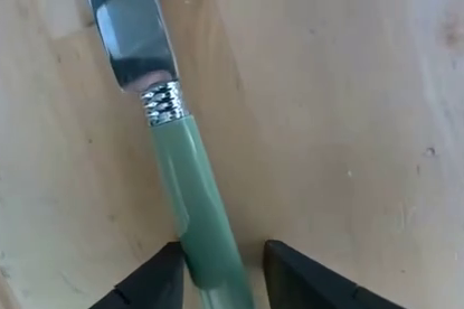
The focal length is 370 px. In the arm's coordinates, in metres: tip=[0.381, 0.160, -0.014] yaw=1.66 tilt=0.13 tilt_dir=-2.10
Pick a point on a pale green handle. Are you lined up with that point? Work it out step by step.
Pale green handle: at (216, 268)
Going straight down, the gripper lands at: (232, 261)
Gap right in the picture ≈ -0.005 m
Gap up in the picture ≈ 0.005 m
Picture right, in the arm's axes = (cos(yaw), sin(yaw)) = (cos(1.66), sin(1.66)) = (-0.089, 0.996)
Picture up, in the arm's axes = (-sin(yaw), cos(yaw)) = (-0.996, -0.089)
Move = gap right × picture right + gap up × picture up = -0.005 × (-0.089, 0.996) + 0.005 × (-0.996, -0.089) = (-0.005, -0.005) m
Goal = tip + move = (0.381, 0.160) + (-0.005, -0.005) = (0.376, 0.155) m
Distance to move = √((-0.005)² + (-0.005)²) = 0.007 m
Lined up (within 0.02 m)? 0.007 < 0.02, so yes
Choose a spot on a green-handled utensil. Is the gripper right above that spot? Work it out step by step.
Green-handled utensil: at (129, 18)
Going straight down, the gripper lands at: (232, 261)
Gap right in the picture ≈ -0.026 m
Gap up in the picture ≈ 0.065 m
Picture right, in the arm's axes = (cos(yaw), sin(yaw)) = (cos(1.66), sin(1.66)) = (-0.089, 0.996)
Picture up, in the arm's axes = (-sin(yaw), cos(yaw)) = (-0.996, -0.089)
Move = gap right × picture right + gap up × picture up = -0.026 × (-0.089, 0.996) + 0.065 × (-0.996, -0.089) = (-0.062, -0.032) m
Goal = tip + move = (0.381, 0.160) + (-0.062, -0.032) = (0.319, 0.128) m
Distance to move = √((-0.062)² + (-0.032)²) = 0.070 m
Lined up (within 0.02 m)? 0.070 ≥ 0.02, so no
